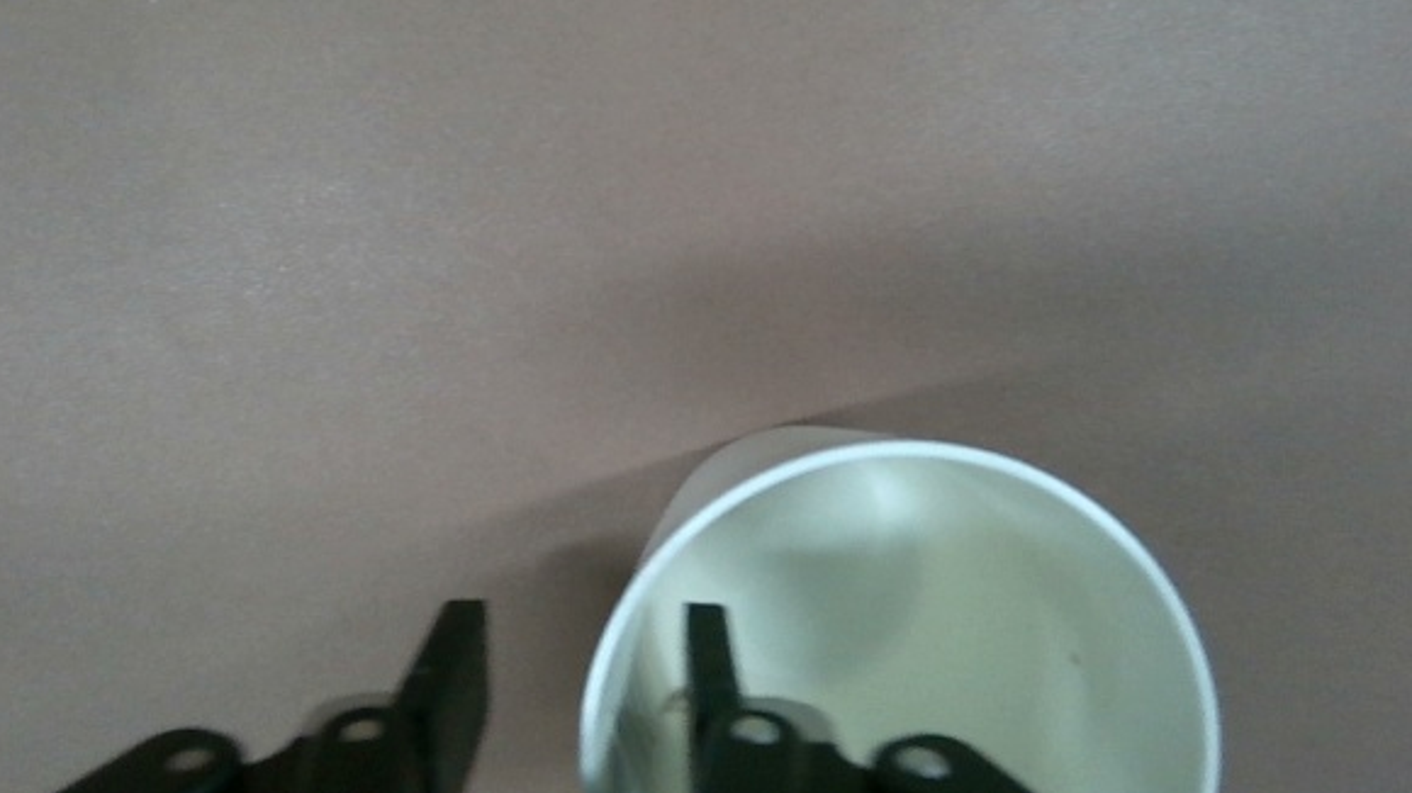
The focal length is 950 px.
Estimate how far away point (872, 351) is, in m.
0.195
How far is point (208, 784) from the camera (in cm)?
11.0
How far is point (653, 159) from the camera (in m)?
0.193
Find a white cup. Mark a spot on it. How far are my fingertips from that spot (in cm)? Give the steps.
Where the fingertips would meet: at (581, 690), depth ≈ 16.4 cm
White cup: at (911, 585), depth ≈ 19.3 cm
Forward = object depth - fingertip depth = 19.3 - 16.4 = 2.9 cm
Right of the fingertips ≈ 6.6 cm
Down from the fingertips ≈ -1.1 cm
Straight-line distance = sqrt(forward^2 + right^2 + down^2) = sqrt(2.9^2 + 6.6^2 + (-1.1)^2) = 7.3 cm
